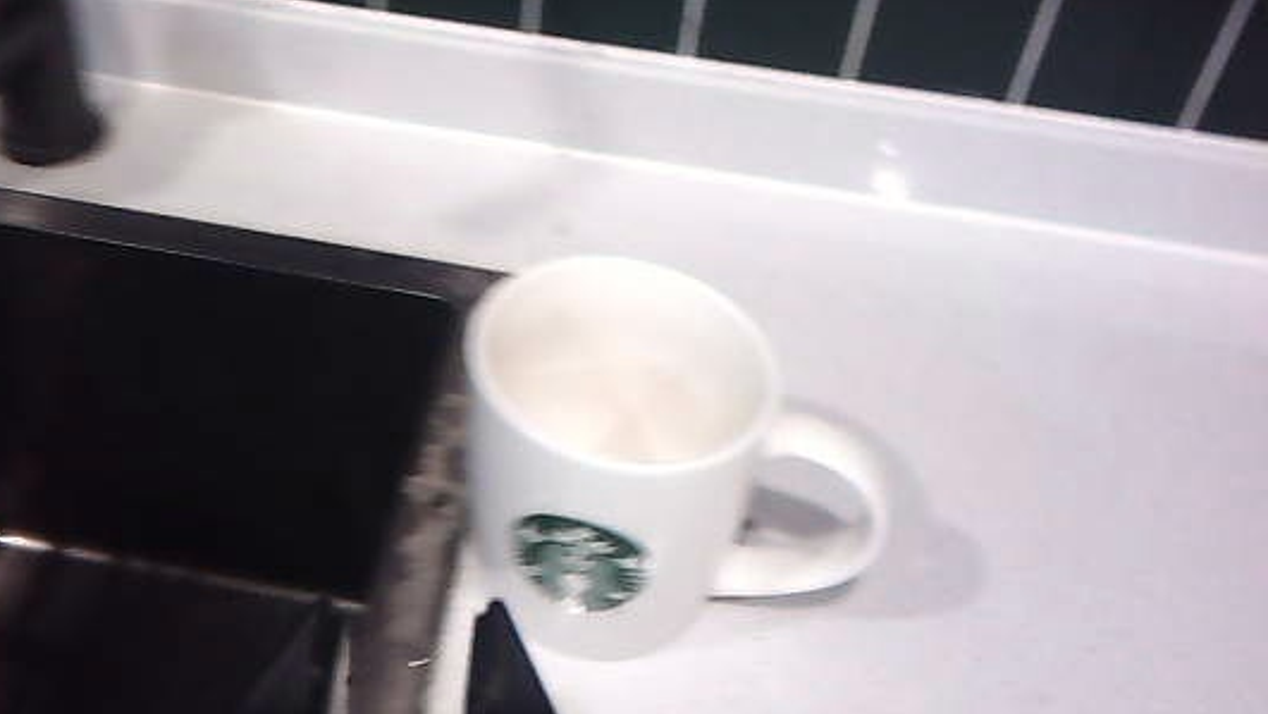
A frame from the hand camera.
Compared to 4 centimetres, is the mug wider?
Yes

how far is the handle at pixel column 755, row 569 from the mug at pixel column 676, row 431 in real life
A rough figure will do. Don't use digits.
Five centimetres

Can you tell how far the mug is from the camera? A rough figure will do. Don't use digits.
Thirty-three centimetres

At what distance from the camera does the handle at pixel column 755, row 569 appear? A rough figure will do. Don't use digits.
Thirty-four centimetres

